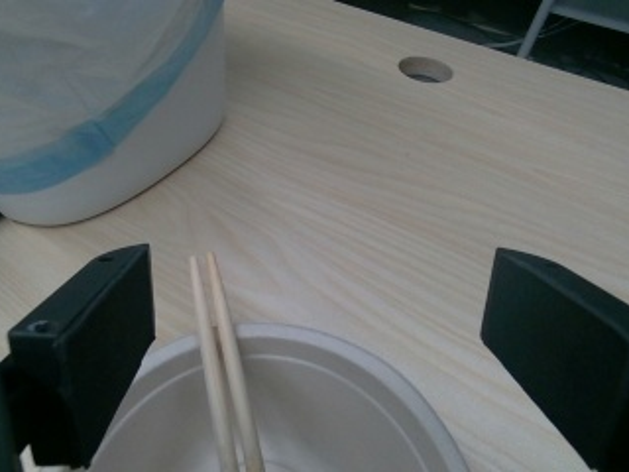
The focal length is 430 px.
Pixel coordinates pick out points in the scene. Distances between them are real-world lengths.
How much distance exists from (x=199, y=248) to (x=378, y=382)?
0.129 meters

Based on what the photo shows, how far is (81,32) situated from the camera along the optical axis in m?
0.160

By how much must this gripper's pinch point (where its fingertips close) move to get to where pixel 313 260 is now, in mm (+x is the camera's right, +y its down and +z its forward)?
(0, 7, 126)

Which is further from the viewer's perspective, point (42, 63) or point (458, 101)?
point (458, 101)

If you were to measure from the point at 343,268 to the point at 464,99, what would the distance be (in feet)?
0.712

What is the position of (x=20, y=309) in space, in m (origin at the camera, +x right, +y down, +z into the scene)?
(-0.145, 0.036, 0.198)

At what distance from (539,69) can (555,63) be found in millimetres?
1826

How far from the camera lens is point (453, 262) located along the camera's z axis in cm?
24.9

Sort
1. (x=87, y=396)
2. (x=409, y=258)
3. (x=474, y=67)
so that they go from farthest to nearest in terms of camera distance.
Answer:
(x=474, y=67)
(x=409, y=258)
(x=87, y=396)

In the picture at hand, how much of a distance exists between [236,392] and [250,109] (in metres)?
0.247

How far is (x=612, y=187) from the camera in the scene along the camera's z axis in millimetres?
310

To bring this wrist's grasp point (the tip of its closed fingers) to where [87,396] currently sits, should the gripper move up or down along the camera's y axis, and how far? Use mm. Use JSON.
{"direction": "down", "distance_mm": 19}

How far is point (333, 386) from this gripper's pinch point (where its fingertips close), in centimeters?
6.7

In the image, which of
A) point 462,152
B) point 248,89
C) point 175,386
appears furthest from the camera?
point 248,89

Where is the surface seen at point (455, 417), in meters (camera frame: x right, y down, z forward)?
(0.060, 0.079, 0.190)

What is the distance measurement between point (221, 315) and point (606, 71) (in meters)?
2.304

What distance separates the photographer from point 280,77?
366 mm

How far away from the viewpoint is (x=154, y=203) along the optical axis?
254 mm

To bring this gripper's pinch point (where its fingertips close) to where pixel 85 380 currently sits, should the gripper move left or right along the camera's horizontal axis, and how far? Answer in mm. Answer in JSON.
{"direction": "left", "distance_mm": 35}

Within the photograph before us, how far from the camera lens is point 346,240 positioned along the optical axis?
251mm

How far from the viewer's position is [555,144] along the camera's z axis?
33.8 cm

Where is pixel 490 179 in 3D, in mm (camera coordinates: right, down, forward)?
(119, -38, 301)

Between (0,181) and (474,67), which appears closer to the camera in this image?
(0,181)

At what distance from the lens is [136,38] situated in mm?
180

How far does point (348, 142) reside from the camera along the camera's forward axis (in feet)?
1.031

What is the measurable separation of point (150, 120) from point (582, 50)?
7.791 ft

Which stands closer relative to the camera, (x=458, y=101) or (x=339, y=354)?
(x=339, y=354)
